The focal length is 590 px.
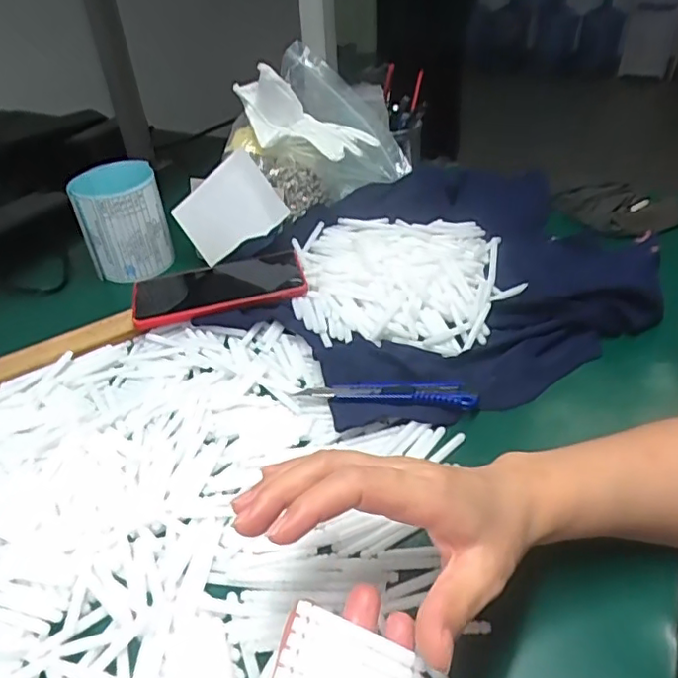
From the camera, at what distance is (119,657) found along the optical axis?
1.034ft

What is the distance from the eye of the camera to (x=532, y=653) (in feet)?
1.072

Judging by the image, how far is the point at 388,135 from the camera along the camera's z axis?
2.195 ft

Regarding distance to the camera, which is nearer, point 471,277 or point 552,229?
point 471,277

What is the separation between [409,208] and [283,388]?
0.913ft

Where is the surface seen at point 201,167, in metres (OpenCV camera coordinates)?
(-0.225, -0.280, 0.963)

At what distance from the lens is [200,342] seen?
52.8 centimetres

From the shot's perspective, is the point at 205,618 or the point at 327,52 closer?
the point at 205,618

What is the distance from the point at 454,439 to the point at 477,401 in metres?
0.040

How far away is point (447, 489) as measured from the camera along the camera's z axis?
0.876 feet

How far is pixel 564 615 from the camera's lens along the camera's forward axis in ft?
1.121

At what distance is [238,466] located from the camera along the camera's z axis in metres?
0.417

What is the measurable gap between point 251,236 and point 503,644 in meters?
0.440

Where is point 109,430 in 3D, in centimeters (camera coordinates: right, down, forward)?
(-17.5, 7.0, 44.8)

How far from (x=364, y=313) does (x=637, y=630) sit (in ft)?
1.046

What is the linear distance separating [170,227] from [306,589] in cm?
44.0

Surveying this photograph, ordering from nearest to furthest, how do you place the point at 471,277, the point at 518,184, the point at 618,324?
1. the point at 618,324
2. the point at 471,277
3. the point at 518,184

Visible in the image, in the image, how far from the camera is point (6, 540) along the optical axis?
0.373 metres

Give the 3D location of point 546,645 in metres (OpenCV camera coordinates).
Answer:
(0.116, 0.171, 0.329)

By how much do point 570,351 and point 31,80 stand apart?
0.987 metres

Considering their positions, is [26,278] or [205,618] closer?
[205,618]

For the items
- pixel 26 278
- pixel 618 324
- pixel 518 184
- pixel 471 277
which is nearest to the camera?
pixel 618 324

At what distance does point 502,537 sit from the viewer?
0.891 ft
